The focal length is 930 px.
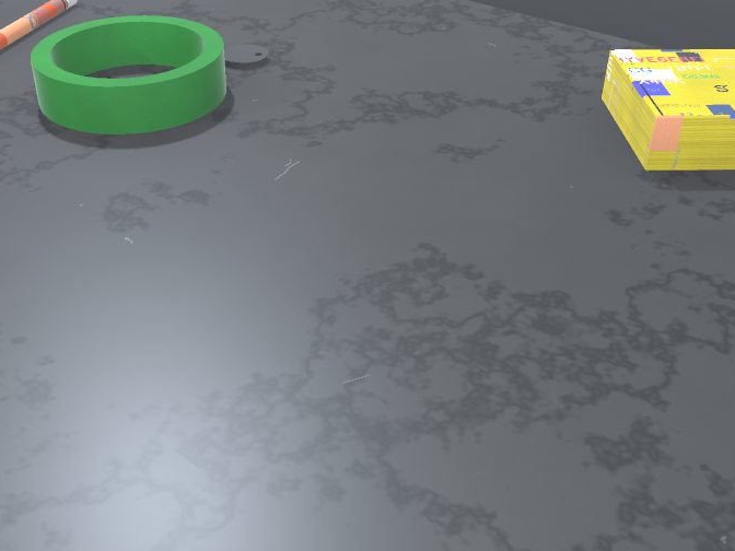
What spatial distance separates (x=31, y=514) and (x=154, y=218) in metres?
0.153

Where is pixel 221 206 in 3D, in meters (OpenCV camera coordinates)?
(-0.060, -0.029, 0.380)

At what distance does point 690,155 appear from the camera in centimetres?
40.8

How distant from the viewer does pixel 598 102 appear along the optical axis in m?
0.470

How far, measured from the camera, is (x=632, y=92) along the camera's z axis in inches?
16.77

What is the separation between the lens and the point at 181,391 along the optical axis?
11.29 inches

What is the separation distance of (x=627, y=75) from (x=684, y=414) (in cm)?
20.1

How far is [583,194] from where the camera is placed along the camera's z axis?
39.4cm

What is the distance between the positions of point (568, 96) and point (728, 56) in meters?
0.076

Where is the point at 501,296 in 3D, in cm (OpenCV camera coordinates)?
(4.7, 0.8, 33.2)

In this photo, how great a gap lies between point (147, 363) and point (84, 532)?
0.069 metres

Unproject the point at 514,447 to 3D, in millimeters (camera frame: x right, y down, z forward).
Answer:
(43, 50, 272)

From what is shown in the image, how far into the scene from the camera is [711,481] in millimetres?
263

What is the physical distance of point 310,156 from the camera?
0.416 metres

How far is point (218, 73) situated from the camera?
453 mm

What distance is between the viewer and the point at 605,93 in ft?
1.527

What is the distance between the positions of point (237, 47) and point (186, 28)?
0.040 m
